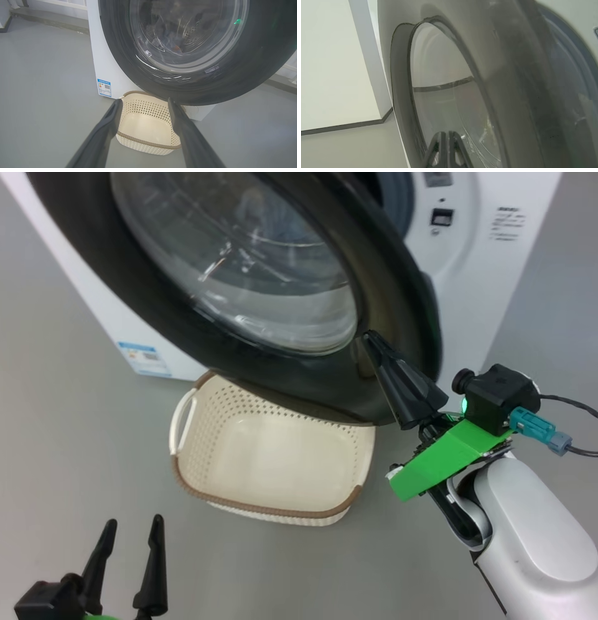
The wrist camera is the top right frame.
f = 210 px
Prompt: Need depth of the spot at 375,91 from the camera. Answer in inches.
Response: 55.4 in

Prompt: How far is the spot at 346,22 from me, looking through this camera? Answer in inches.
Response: 47.9 in

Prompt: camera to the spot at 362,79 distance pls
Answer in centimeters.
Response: 134.9 cm

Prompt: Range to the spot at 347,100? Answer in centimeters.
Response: 138.2 cm

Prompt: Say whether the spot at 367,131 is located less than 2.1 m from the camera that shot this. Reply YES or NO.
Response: YES

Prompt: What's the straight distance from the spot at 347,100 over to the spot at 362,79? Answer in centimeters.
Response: 18.9 cm

